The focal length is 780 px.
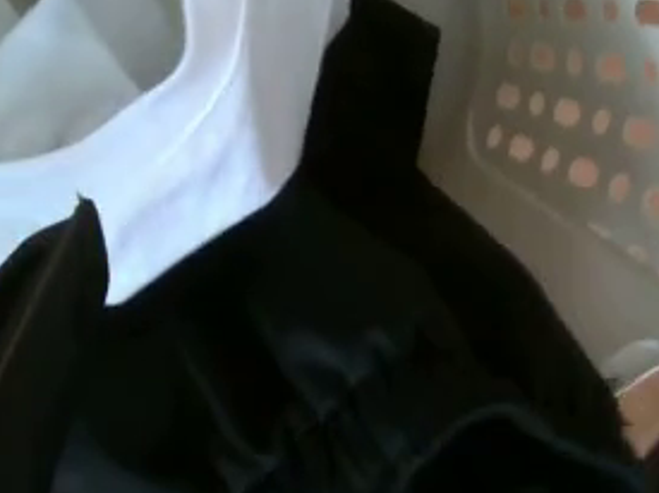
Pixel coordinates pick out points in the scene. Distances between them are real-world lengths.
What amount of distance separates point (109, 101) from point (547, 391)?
0.629 ft

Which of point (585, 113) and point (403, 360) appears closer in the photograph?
point (403, 360)

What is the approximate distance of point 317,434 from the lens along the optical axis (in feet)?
0.96

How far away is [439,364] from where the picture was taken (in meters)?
0.29

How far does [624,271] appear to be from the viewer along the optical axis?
0.43 m

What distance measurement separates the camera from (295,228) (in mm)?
335

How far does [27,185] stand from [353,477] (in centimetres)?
15.4

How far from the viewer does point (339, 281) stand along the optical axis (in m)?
0.32

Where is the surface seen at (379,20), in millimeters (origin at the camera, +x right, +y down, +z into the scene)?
(36, -162, 566)

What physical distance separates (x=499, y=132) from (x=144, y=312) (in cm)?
34.7

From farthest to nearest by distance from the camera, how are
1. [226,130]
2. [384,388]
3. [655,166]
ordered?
[655,166]
[384,388]
[226,130]

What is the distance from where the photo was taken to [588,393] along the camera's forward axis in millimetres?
306

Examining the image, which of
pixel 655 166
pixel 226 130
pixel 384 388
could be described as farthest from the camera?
pixel 655 166

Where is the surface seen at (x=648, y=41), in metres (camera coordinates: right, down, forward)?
(0.191, -0.122, 0.469)

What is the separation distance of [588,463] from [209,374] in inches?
5.91

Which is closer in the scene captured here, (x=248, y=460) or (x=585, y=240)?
(x=248, y=460)

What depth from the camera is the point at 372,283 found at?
31.4 centimetres

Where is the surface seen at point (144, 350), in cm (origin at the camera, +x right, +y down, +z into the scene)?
(-7.0, 4.0, 29.8)

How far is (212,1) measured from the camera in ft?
0.66

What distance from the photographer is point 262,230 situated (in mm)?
334

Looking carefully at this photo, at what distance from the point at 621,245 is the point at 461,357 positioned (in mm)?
202

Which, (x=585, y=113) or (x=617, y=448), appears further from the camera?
(x=585, y=113)

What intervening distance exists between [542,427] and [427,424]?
1.81 inches
